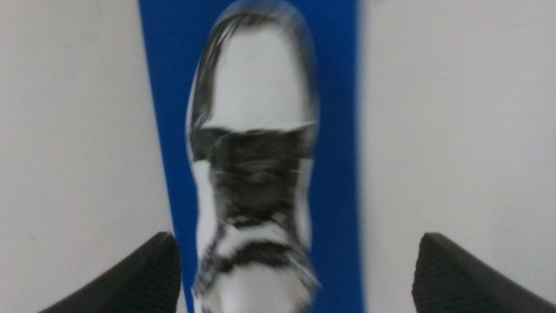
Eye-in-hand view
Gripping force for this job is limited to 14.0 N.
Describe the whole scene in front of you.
A blurry black and white item that looks like a shoe lies over a blue strip, with a pale surface on either side. Two dark gripper fingers reach in from the bottom of the view, one on each side of the item.
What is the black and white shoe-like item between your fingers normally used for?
Wearing on a foot
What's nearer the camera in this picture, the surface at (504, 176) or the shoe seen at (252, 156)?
the shoe seen at (252, 156)
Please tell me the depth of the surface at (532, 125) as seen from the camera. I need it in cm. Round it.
roughly 21cm
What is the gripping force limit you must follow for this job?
The gripping force limit is 14.0 N.
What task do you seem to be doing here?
Reaching to grasp an object
